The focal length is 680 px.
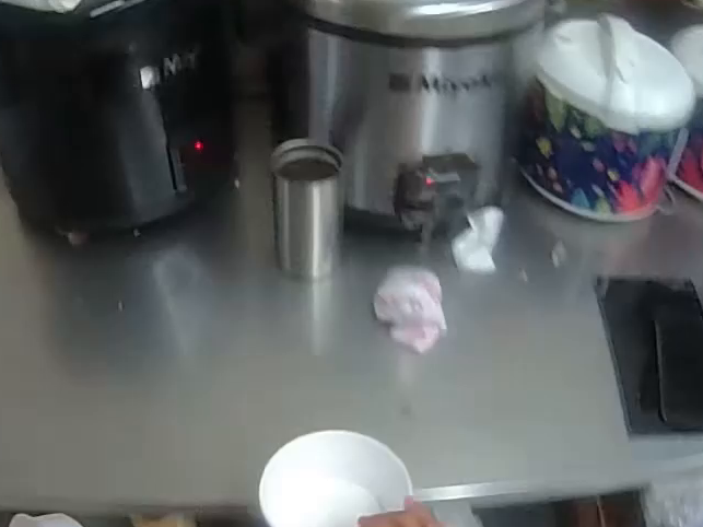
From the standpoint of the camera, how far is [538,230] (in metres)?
0.99

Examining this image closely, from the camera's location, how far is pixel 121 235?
99.1 centimetres

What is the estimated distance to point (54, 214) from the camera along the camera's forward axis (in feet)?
3.04

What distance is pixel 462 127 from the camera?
85.8 centimetres

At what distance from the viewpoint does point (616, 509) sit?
1.08 metres

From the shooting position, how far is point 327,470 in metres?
0.58

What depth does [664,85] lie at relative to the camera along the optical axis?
2.793ft

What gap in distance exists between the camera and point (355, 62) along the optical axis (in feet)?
2.68

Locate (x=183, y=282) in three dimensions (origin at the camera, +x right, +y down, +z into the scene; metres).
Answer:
(-0.263, 0.030, 1.039)

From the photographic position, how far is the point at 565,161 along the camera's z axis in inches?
36.48
